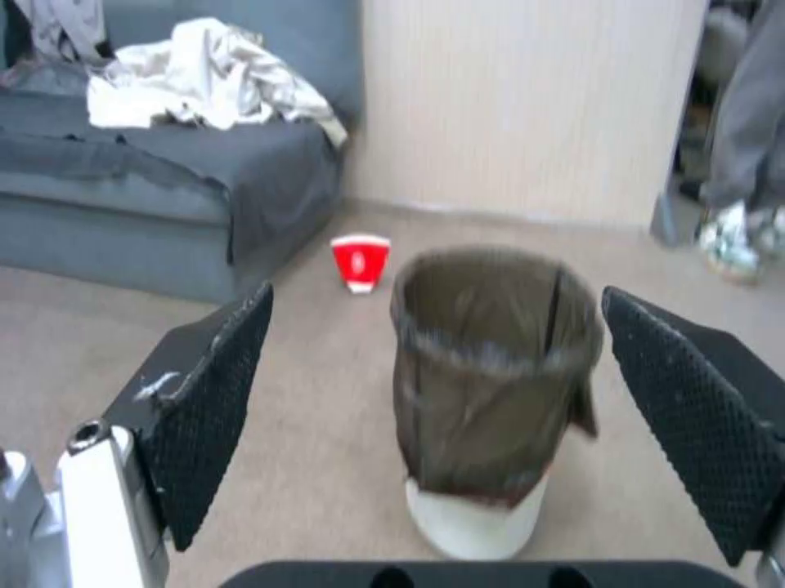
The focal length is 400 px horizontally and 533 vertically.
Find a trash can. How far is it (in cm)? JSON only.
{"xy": [491, 392], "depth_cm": 39.6}
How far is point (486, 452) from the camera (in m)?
0.427
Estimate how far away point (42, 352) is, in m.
0.795
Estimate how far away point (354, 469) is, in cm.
60.8
